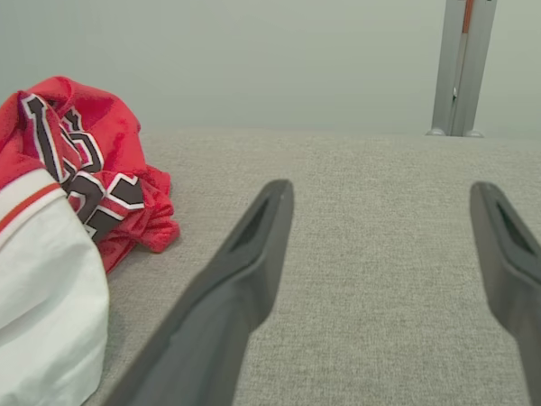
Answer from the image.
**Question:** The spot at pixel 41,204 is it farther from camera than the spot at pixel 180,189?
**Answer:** nope

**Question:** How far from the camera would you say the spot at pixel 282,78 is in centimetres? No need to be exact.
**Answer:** 75 centimeters

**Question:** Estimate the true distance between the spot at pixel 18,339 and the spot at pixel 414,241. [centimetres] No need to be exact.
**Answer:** 22 centimeters

